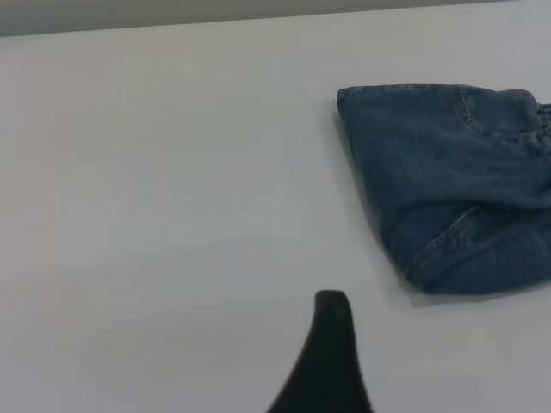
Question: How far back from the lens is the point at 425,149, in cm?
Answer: Roughly 53.5 centimeters.

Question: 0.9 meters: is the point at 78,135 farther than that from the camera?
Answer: No.

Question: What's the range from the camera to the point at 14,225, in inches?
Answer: Looks like 19.7 inches.

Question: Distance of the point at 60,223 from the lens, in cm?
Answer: Somewhere near 50.4 centimeters.

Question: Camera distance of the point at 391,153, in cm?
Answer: Around 53.2 centimeters.

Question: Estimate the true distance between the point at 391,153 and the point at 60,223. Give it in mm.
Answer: roughly 329 millimeters

